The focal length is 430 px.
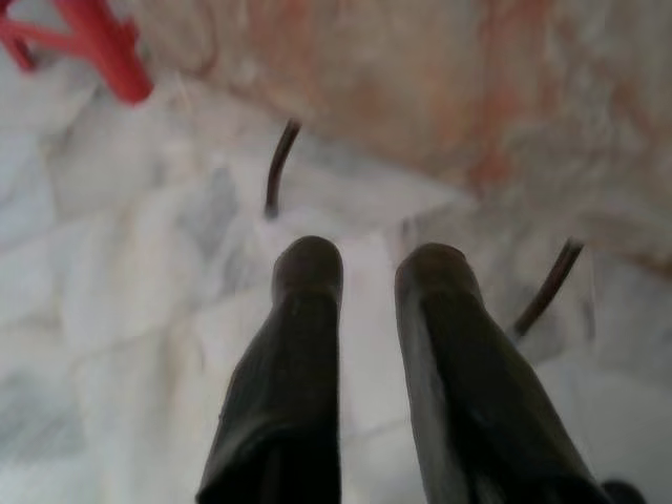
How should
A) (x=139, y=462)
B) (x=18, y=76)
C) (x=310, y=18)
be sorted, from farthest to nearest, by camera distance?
(x=18, y=76) → (x=139, y=462) → (x=310, y=18)

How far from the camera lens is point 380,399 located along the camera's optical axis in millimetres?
636

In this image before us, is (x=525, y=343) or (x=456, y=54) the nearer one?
(x=456, y=54)

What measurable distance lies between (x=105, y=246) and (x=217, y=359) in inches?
12.55

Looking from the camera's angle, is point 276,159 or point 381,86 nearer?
point 381,86

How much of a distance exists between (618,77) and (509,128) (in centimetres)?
10.0

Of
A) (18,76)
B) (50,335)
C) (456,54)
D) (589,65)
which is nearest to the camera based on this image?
(589,65)

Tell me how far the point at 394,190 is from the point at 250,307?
0.34 meters

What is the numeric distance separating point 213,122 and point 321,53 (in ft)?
1.59

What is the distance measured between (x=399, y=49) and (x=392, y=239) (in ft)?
1.31

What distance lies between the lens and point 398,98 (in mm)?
440

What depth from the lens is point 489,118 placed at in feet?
1.32

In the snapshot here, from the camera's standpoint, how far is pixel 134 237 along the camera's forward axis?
2.547 ft

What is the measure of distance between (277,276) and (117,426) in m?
0.71

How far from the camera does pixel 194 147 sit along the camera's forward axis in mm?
838

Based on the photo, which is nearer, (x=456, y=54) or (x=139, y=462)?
(x=456, y=54)

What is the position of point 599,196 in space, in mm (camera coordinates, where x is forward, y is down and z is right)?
(414, -50, 255)

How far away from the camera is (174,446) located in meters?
0.63

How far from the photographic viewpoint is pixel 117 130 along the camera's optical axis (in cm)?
86.3

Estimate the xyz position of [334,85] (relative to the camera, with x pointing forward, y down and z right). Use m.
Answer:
(0.470, -0.181, -0.008)

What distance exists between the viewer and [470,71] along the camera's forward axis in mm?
373

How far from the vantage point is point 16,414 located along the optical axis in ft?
2.17

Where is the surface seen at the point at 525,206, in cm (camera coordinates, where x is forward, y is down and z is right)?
(47.4, -4.7, 20.8)
